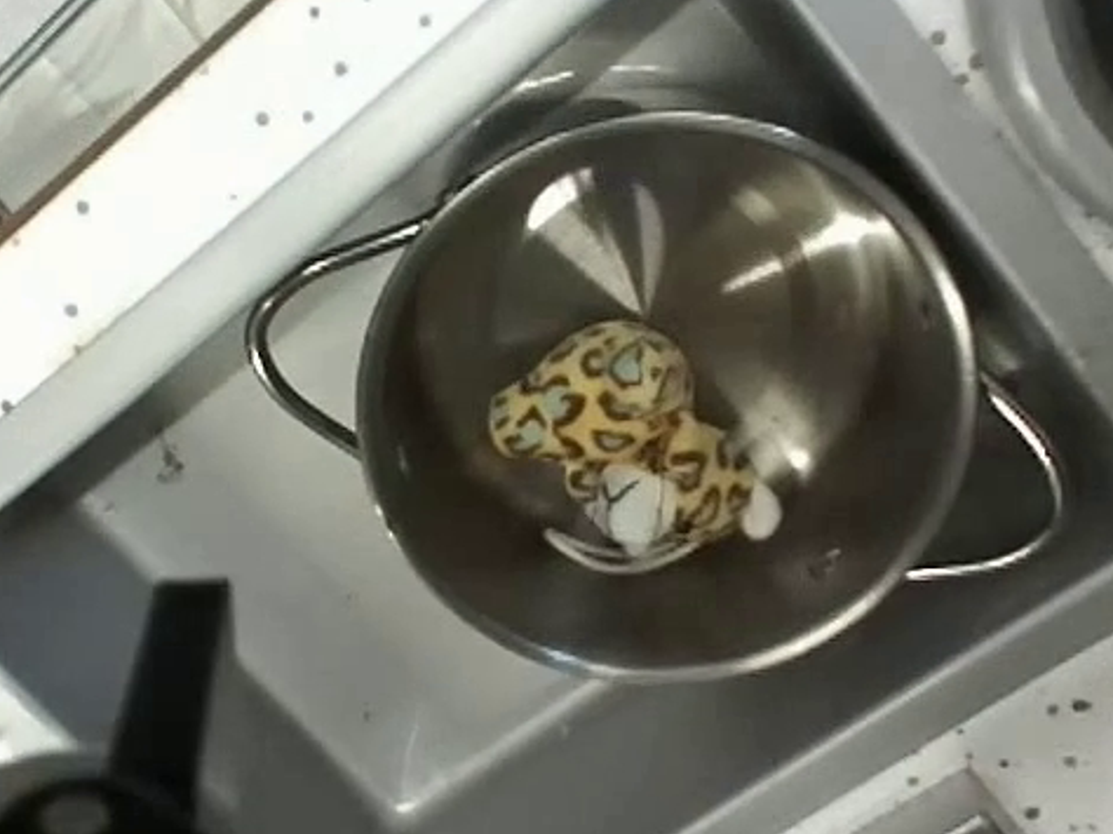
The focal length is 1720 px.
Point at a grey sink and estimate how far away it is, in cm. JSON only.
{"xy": [320, 628], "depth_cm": 42.7}
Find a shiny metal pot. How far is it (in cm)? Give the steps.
Position in the image: (848, 299)
Opposite edges: (400, 543), (936, 256)
Apparent size = √((936 − 400)² + (543 − 256)²) = 608 px
Actual size ≈ 12.6 cm
Distance = focal length × actual size ÷ apparent size = 1720 × 12.6 ÷ 608 = 35.6 cm
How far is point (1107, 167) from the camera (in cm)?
30.7
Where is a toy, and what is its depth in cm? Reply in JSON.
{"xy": [606, 395], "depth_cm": 36.7}
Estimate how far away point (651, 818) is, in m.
0.390
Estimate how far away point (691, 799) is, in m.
0.384
